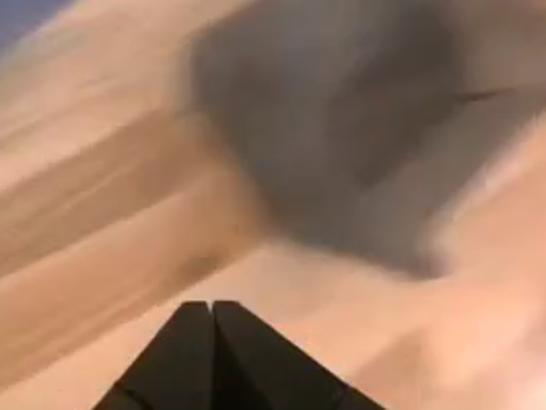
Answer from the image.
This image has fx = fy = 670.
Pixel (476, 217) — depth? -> 454 mm
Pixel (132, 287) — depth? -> 306 mm
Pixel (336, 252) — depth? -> 382 mm
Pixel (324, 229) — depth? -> 377 mm
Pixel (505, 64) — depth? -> 470 mm
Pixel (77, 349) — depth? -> 288 mm
